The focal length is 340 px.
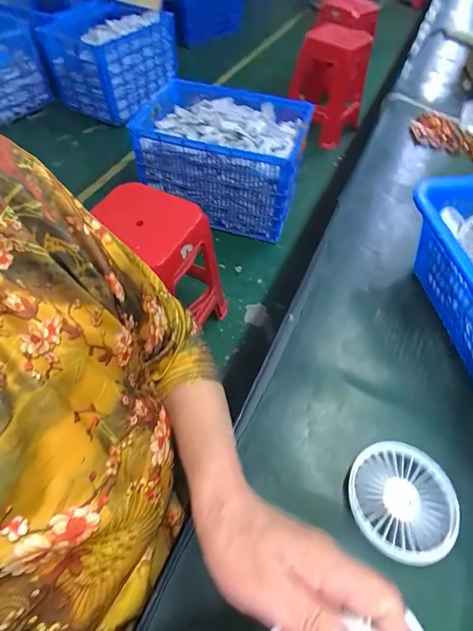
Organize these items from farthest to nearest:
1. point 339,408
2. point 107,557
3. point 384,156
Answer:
point 384,156, point 339,408, point 107,557

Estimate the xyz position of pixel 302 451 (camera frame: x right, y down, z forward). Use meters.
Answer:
(0.065, 0.135, 0.341)

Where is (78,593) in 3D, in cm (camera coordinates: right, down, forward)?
(-9.6, 16.9, 21.0)

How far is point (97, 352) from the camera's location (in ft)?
0.720

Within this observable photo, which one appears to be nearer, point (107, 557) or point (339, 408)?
point (107, 557)

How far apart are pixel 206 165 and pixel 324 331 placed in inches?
40.02

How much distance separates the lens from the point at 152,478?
24.4 centimetres

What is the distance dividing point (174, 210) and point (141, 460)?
0.745 meters

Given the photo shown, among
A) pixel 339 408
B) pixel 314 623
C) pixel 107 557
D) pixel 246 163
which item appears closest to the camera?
pixel 314 623

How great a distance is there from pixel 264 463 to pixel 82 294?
0.233m

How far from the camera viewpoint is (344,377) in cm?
38.4

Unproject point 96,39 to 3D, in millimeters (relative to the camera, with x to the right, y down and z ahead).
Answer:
(-629, -1236, 1542)

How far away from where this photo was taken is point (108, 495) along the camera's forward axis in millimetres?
211

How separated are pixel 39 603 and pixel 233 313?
1.136 meters

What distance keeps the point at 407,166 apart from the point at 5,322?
27.34 inches

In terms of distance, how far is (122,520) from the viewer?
21.8cm

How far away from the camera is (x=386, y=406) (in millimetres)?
360

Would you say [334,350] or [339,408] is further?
[334,350]

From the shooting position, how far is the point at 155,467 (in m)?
0.248

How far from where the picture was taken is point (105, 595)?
0.734 ft

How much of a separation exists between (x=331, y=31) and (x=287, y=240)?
113.5 cm

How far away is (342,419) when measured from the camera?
35.5 centimetres
